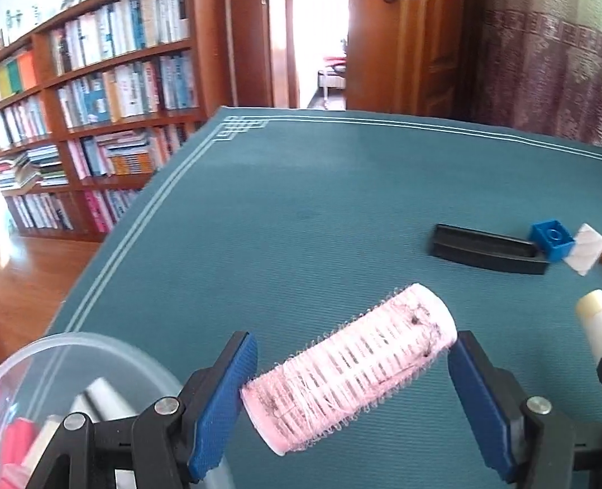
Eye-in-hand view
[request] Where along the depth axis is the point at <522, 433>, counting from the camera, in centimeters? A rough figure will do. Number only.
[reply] 6
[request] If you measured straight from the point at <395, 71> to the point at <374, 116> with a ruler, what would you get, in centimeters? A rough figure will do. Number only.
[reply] 17
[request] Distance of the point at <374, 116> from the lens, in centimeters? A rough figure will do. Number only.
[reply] 49
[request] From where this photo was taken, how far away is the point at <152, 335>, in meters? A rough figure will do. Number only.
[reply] 0.23
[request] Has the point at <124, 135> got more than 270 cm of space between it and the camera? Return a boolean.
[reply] False
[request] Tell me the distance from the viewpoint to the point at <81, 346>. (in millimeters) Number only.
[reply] 184
